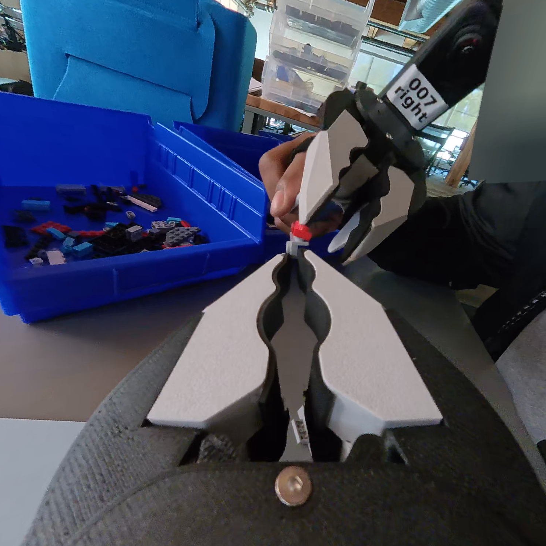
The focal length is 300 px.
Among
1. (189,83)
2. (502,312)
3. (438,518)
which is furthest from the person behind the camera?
(189,83)

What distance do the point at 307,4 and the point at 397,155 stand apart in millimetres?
1639

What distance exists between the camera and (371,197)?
196 millimetres

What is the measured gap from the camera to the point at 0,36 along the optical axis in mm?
2554

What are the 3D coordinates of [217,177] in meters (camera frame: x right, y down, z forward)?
(-0.062, -0.108, 0.350)

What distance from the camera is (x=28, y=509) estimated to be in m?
0.14

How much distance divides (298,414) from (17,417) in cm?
16.6

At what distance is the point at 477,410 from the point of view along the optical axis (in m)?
0.06

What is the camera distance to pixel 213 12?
1.498 feet

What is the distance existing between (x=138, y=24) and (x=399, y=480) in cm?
60.4

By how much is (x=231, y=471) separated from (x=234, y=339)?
0.04 m

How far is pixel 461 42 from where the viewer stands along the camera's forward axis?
7.06 inches

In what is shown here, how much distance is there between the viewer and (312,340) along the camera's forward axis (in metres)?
0.28

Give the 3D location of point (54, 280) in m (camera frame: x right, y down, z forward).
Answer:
(-0.141, 0.006, 0.204)

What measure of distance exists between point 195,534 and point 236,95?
595 mm

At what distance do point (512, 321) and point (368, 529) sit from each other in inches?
14.02

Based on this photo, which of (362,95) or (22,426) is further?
(362,95)

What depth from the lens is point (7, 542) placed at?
129mm

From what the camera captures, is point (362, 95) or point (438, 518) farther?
point (362, 95)

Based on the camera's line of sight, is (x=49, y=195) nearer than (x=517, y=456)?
No

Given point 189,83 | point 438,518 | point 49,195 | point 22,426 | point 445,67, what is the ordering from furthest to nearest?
point 189,83 > point 49,195 > point 445,67 > point 22,426 > point 438,518

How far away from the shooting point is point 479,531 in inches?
1.62

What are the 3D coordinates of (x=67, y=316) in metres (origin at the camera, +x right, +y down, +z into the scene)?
(-0.158, 0.035, 0.242)
